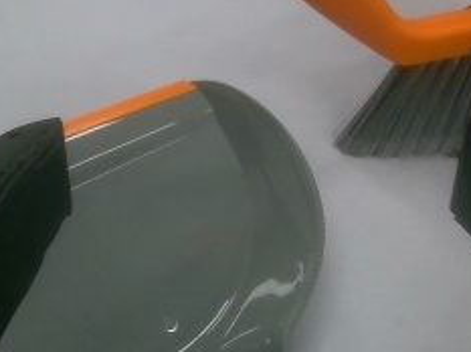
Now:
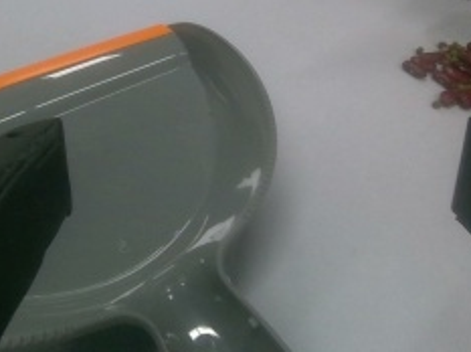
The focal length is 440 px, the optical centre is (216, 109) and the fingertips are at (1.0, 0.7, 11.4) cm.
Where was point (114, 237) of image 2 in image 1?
[158, 313]
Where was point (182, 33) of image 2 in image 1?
[207, 90]
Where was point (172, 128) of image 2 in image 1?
[206, 191]
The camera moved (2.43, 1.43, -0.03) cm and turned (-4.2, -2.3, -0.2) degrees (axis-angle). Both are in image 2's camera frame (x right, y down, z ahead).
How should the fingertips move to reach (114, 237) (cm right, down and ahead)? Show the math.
Same point in image 1: (158, 313)
Lens distortion: small
Corrected for the turn = (158, 313) rotated by (4.2, 2.3, 0.2) degrees = (177, 274)
Shift in x = 177 - 114 = 63 px
Pixels from centre = 177 - 216 = -39 px
Depth = (focal length * move right - pixels from centre * move ahead) / shift = (440 * 2.43 - (-39) * (-0.03)) / 63 = (1069.2 - 1.17) / 63 = 1068.03 / 63 = 17.0 cm
Right of the camera = (x - centre x) * depth / focal length = (114 - 216) * 17.0 / 440 = -3.9 cm
Down from the camera = (y - centre y) * depth / focal length = (237 - 109) * 17.0 / 440 = 4.9 cm
Offset = (right, down, depth) - fingertips = (-3.9, 4.9, 17.0) - (1.0, 0.7, 11.4) = (-4.9, 4.2, 5.6) cm
Between the fingers? no
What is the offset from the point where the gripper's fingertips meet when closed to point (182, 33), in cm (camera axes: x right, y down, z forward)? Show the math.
Same point in image 1: (207, 90)
Lens distortion: small
Corrected for the turn = (207, 90) rotated by (4.2, 2.3, 0.2) degrees = (225, 58)
Shift in x = 225 - 182 = 43 px
Pixels from centre = 225 - 216 = 9 px
Depth = (focal length * move right - pixels from centre * move ahead) / shift = (440 * 2.43 - 9 * (-0.03)) / 43 = (1069.2 - (-0.27)) / 43 = 1069.47 / 43 = 24.9 cm
Right of the camera = (x - centre x) * depth / focal length = (182 - 216) * 24.9 / 440 = -1.9 cm
Down from the camera = (y - centre y) * depth / focal length = (33 - 109) * 24.9 / 440 = -4.3 cm
Offset = (right, down, depth) - fingertips = (-1.9, -4.3, 24.9) - (1.0, 0.7, 11.4) = (-2.9, -5.0, 13.5) cm
Between the fingers? no
